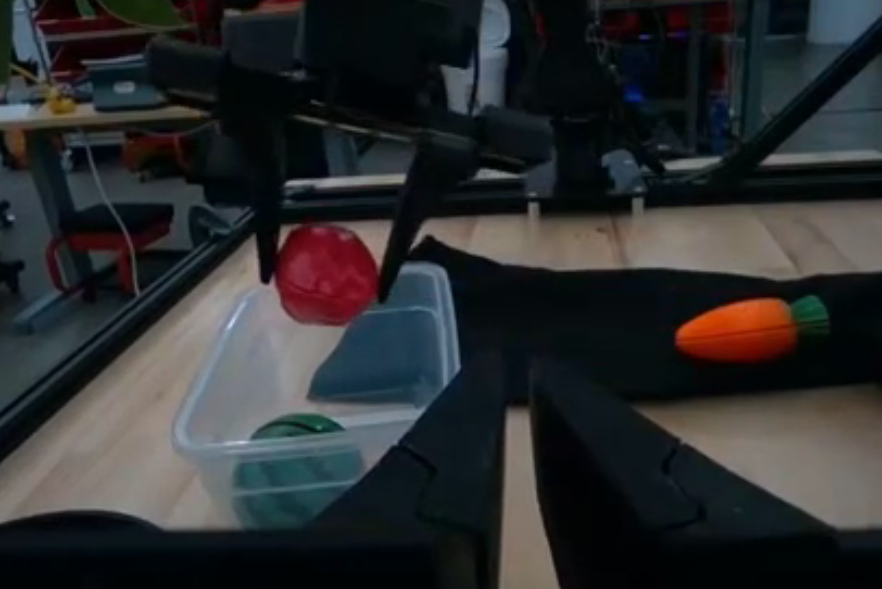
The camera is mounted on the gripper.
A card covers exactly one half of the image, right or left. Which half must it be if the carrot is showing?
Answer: Left
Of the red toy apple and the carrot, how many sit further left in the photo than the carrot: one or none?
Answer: One
